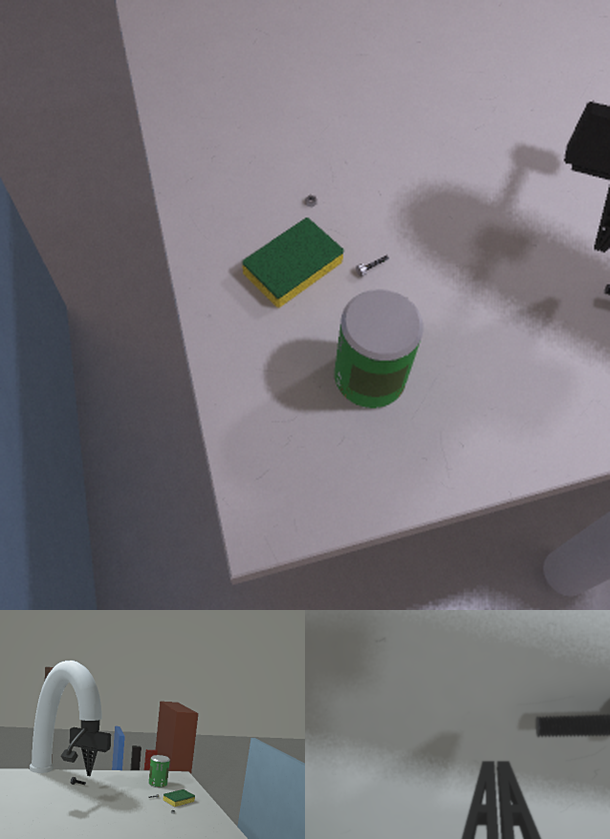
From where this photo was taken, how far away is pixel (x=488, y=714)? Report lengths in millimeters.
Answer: 209 millimeters
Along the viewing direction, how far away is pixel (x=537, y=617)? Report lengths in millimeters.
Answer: 162 millimeters
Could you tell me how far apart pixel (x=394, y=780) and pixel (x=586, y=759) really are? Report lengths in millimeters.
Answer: 132 millimeters
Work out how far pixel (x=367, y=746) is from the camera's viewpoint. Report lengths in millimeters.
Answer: 235 millimeters
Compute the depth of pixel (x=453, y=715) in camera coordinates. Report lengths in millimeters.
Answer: 211 millimeters
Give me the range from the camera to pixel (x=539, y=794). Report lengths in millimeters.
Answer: 263 millimeters
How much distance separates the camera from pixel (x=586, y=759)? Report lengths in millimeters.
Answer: 234 millimeters
